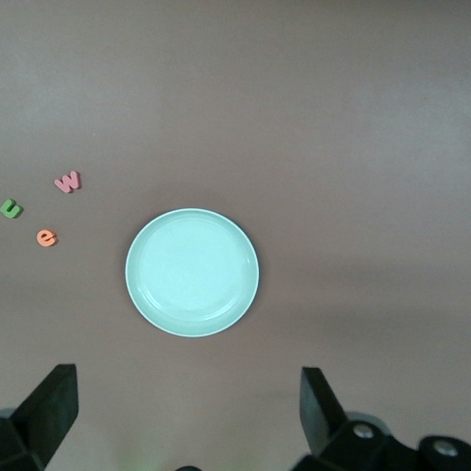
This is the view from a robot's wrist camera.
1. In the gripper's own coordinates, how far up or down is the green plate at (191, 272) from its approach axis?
down 42 mm
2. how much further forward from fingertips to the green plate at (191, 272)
416 mm
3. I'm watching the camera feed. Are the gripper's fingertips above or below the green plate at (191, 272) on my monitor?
below
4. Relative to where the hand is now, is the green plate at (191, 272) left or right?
left
